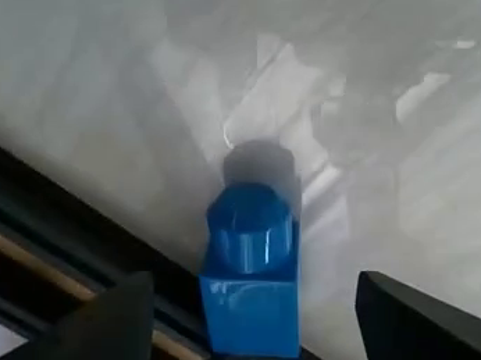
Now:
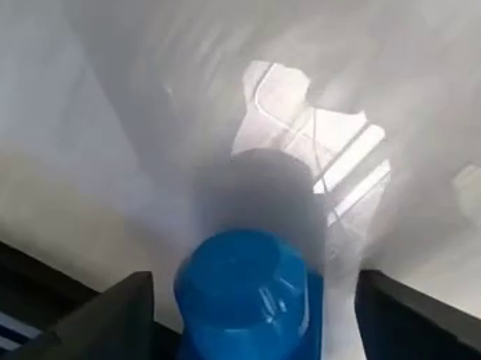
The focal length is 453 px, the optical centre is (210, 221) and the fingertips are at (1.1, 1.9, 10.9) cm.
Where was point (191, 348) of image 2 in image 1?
[215, 253]
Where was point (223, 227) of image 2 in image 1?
[234, 181]
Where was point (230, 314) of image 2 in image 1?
[244, 224]
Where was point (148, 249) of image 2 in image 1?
[169, 192]
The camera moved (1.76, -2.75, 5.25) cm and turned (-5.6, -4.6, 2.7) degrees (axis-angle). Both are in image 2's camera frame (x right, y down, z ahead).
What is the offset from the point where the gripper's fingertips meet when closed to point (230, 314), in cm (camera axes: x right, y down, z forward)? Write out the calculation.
In image 1: (244, 224)
Lens distortion: small
Corrected for the turn = (244, 224) rotated by (5.6, 4.6, -2.7) degrees = (280, 177)
Disparity in y = 177 - 314 = -137 px
Pixels from centre = 177 - 221 = -44 px
Depth = (focal length * move down - pixels from centre * move ahead) / disparity = (453 * (-2.75) - (-44) * 5.25) / (-137) = (-1245.75 - (-231)) / (-137) = -1014.75 / (-137) = 7.4 cm
Right of the camera = (x - centre x) * depth / focal length = (230 - 210) * 7.4 / 453 = 0.3 cm
Down from the camera = (y - centre y) * depth / focal length = (314 - 221) * 7.4 / 453 = 1.5 cm
Offset = (right, down, depth) - fingertips = (0.3, 1.5, 7.4) - (1.1, 1.9, 10.9) = (-0.8, -0.4, -3.5) cm
If I closed now, would that point be between the fingertips? maybe
